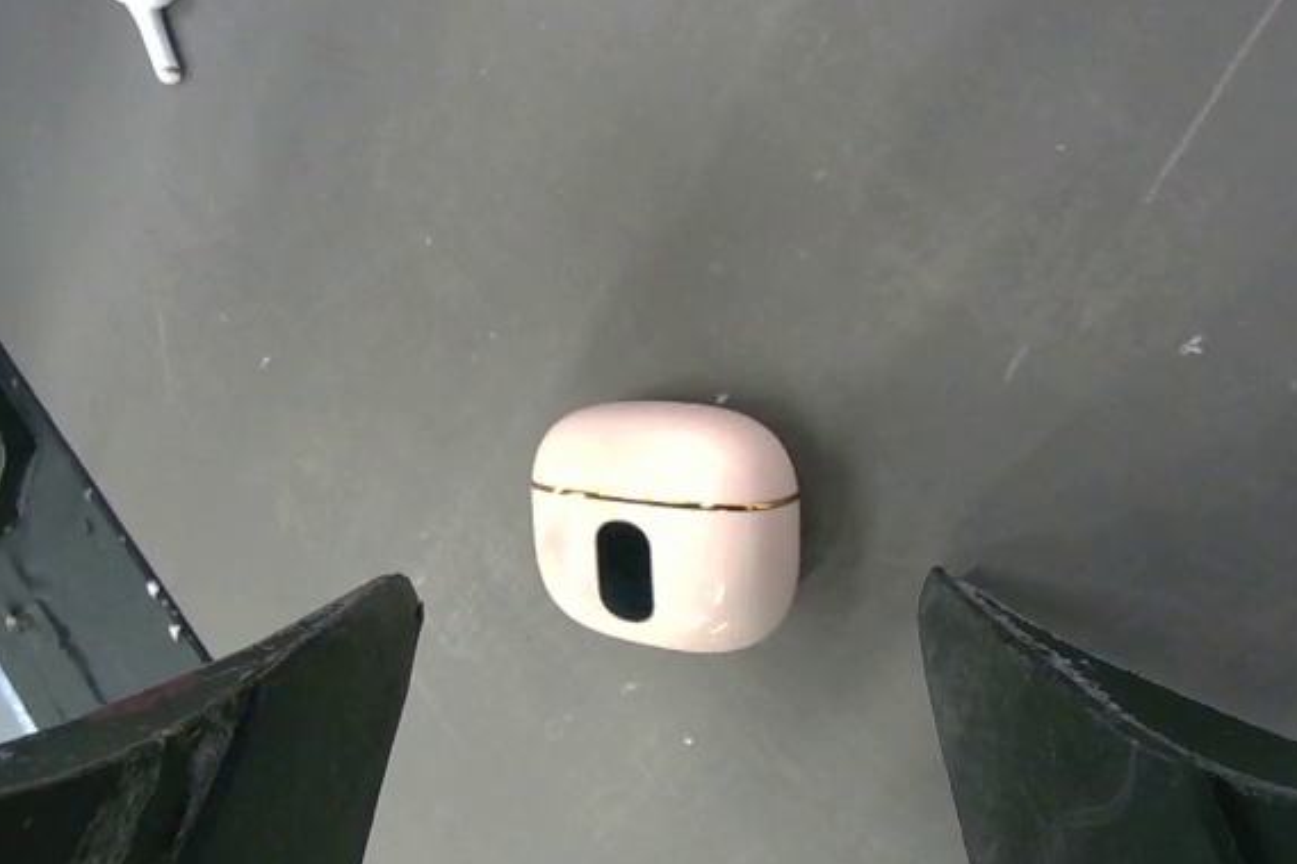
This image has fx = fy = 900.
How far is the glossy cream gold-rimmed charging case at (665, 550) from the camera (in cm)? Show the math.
Actual size ~ 4.3 cm
Opposite edges: (665, 402), (665, 646)
Size in the image = 646 - 402 = 244 px
Depth = focal length * actual size / size in the image = 900 * 4.3 / 244 = 15.9 cm
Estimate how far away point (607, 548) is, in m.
0.160
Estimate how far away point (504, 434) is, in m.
0.200
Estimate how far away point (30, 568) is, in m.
0.333
